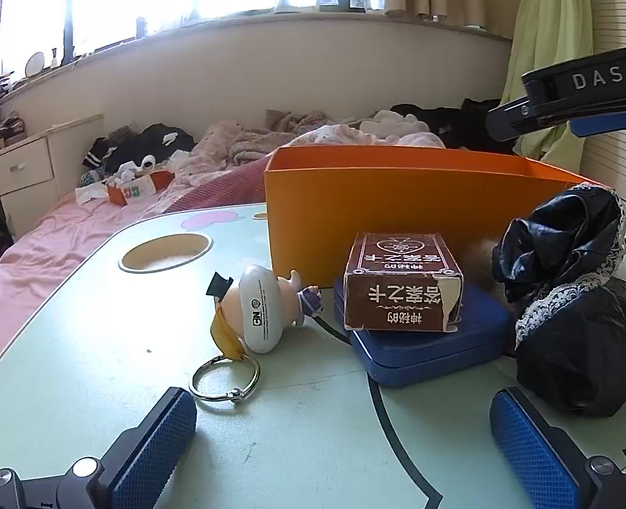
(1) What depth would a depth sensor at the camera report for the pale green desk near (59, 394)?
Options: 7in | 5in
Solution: 5in
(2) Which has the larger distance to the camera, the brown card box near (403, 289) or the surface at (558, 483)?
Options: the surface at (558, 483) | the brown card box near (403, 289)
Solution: the brown card box near (403, 289)
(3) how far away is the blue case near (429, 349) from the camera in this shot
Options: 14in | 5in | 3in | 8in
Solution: 5in
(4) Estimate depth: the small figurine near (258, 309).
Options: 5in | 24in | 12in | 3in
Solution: 5in
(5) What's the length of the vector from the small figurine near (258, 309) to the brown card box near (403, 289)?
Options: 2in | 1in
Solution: 2in
